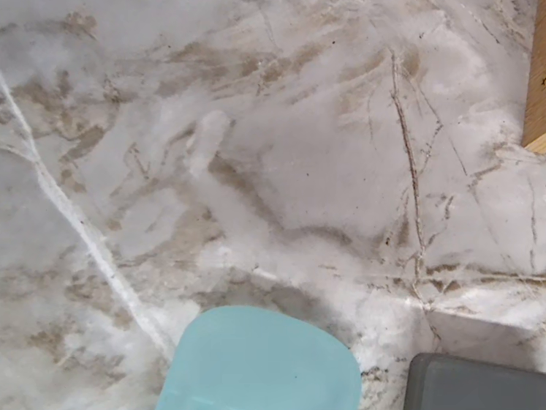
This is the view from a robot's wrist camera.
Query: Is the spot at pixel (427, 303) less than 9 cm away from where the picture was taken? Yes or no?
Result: No
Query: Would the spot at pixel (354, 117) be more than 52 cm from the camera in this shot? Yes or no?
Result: No
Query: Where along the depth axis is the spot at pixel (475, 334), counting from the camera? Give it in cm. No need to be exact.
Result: 21 cm
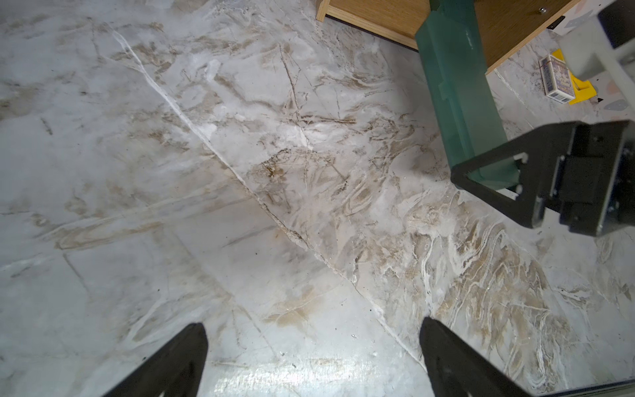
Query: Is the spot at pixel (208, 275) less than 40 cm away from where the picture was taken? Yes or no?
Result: Yes
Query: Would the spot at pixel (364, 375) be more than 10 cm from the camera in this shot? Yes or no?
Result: Yes
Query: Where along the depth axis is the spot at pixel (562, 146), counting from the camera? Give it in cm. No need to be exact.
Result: 14 cm
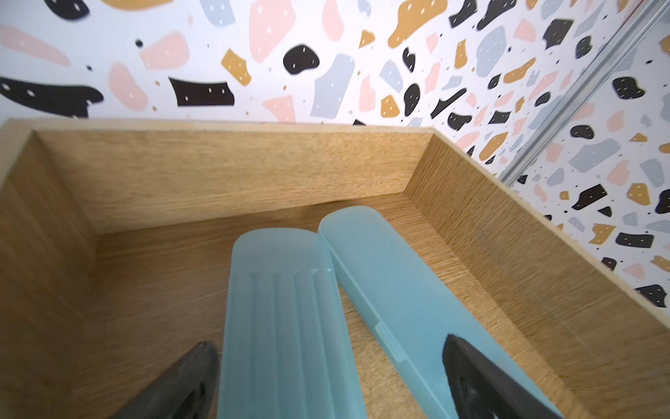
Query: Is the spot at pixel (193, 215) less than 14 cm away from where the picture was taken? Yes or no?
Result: No
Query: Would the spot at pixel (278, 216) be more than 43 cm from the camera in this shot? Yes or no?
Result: No
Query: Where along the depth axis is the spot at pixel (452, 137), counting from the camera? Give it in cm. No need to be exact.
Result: 42 cm
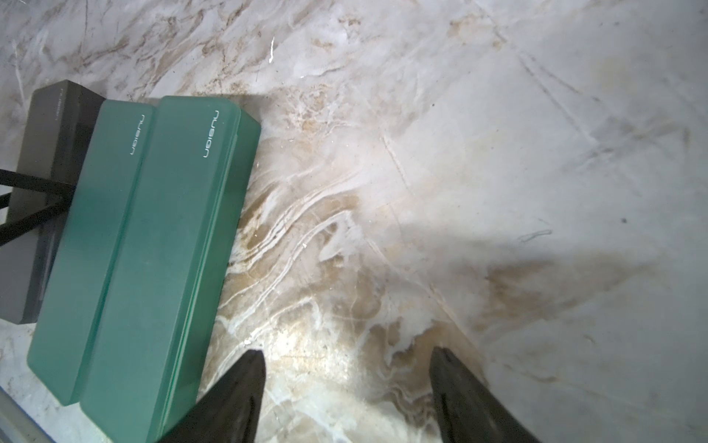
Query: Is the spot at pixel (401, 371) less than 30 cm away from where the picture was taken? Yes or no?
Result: Yes
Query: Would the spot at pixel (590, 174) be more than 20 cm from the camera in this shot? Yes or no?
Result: No
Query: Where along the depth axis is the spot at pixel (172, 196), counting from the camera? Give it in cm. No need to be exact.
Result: 15 cm
